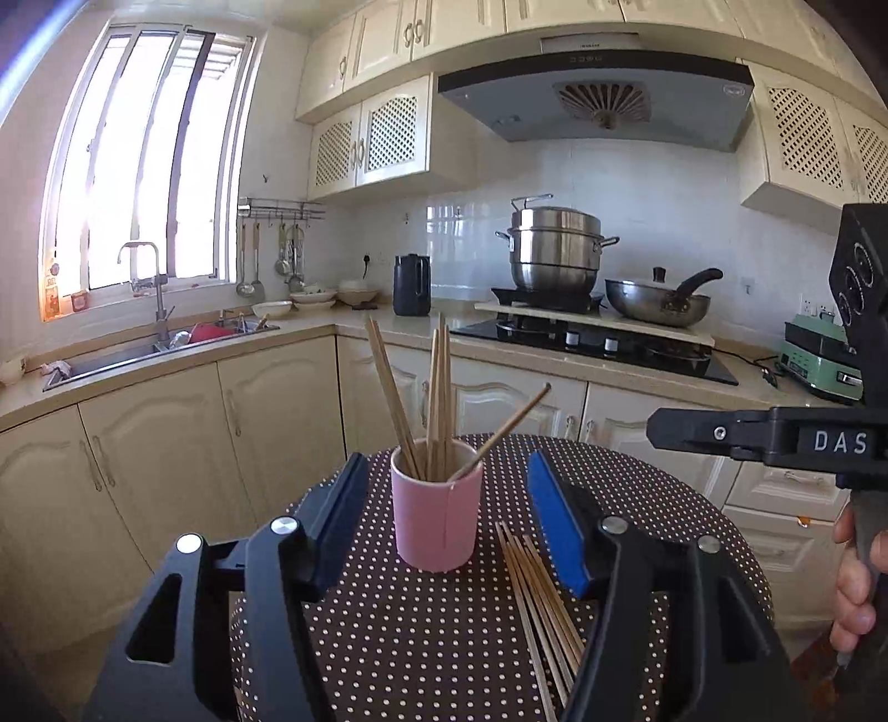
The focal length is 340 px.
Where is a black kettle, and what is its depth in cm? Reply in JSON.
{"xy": [412, 285], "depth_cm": 121.7}
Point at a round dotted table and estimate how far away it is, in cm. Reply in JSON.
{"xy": [422, 628], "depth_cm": 22.6}
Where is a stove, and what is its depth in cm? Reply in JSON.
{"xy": [600, 342], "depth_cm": 80.6}
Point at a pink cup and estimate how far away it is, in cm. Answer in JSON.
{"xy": [436, 520], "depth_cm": 27.0}
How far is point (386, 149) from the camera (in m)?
1.135
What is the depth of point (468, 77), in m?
0.704
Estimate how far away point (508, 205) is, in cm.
126.0
